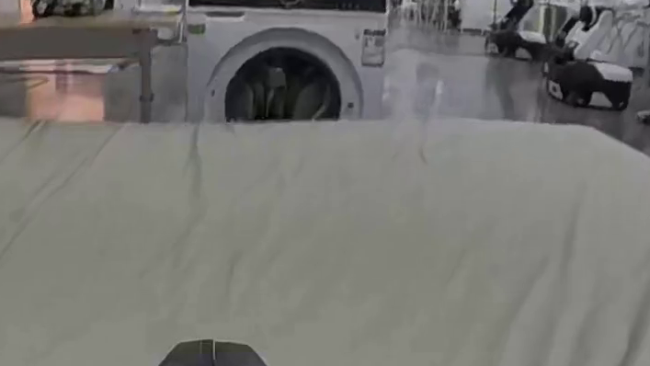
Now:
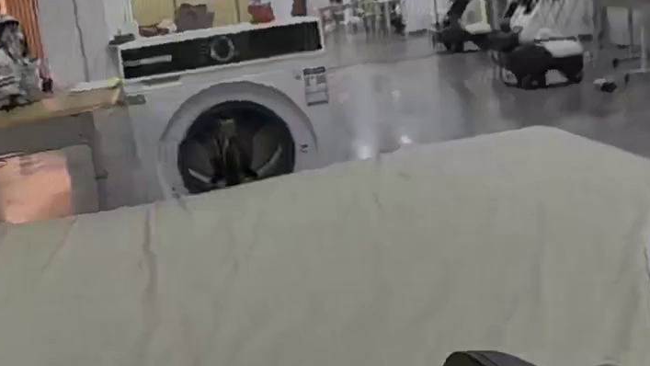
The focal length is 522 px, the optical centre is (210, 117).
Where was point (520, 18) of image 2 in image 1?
[577, 35]
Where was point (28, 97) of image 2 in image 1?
[91, 8]
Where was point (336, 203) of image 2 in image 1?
[382, 150]
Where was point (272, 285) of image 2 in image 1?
[314, 206]
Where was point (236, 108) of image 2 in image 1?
[290, 56]
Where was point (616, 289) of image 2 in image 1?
[640, 271]
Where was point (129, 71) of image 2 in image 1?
out of view
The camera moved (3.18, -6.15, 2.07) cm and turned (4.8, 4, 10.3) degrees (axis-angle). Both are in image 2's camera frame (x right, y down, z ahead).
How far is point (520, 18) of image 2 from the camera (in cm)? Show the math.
Same point in image 1: (577, 35)
Lens distortion: too large to triangulate
Estimated depth ≈ 391.5 cm
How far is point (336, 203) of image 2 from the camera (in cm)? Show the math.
Same point in image 1: (382, 150)
Lens distortion: too large to triangulate
Estimated depth ≈ 81.1 cm
